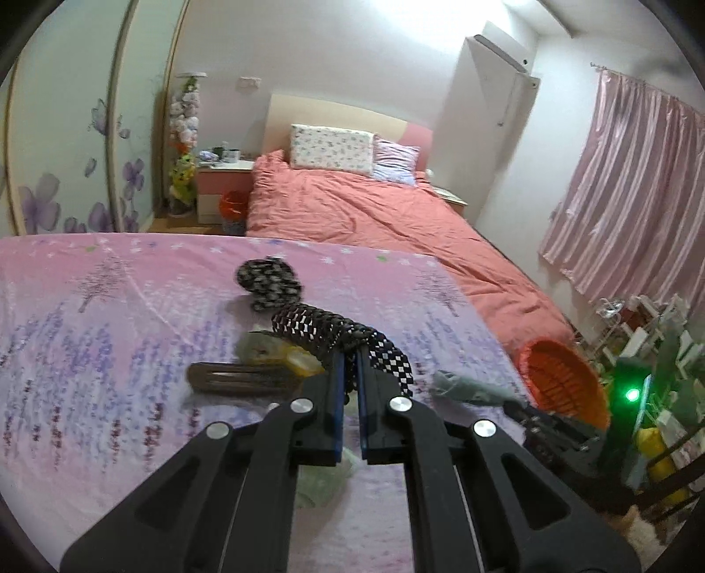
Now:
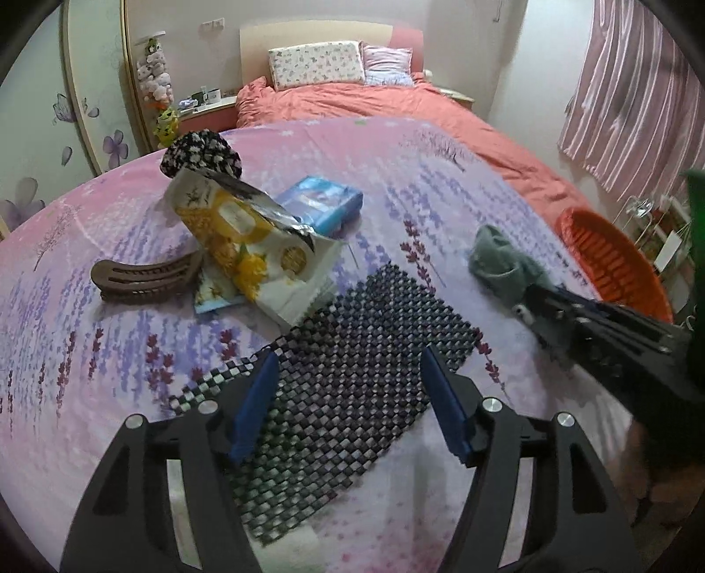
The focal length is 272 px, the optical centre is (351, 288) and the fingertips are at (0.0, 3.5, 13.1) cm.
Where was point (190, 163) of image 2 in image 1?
[270, 290]
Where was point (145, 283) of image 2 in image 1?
[243, 387]
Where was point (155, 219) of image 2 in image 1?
[229, 322]
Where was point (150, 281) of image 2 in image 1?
[248, 385]
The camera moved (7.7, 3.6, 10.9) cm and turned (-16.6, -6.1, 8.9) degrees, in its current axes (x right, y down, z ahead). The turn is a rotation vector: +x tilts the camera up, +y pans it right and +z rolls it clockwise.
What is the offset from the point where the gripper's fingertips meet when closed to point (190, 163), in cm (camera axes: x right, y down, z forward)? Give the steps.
Same point in image 1: (270, 290)
Lens distortion: too large to triangulate
Depth ~ 18.9 cm
Right of the camera ~ -14.2 cm
Down from the camera ~ -11.0 cm
From the fingertips = (right, down, depth) - fingertips = (-14.2, -11.0, 18.9) - (0.0, 3.5, 13.1) = (-14.2, -14.5, 5.8) cm
Is that point where the fingertips would close? no
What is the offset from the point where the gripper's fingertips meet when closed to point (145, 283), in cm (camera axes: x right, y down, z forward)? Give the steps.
Same point in image 1: (243, 387)
Lens distortion: too large to triangulate
Depth ~ 14.6 cm
Right of the camera ~ -14.1 cm
Down from the camera ~ -0.3 cm
From the fingertips = (right, down, depth) - fingertips = (-14.1, -0.3, 14.6) - (0.0, 3.5, 13.1) = (-14.1, -3.8, 1.5) cm
Is that point where the fingertips would close? no
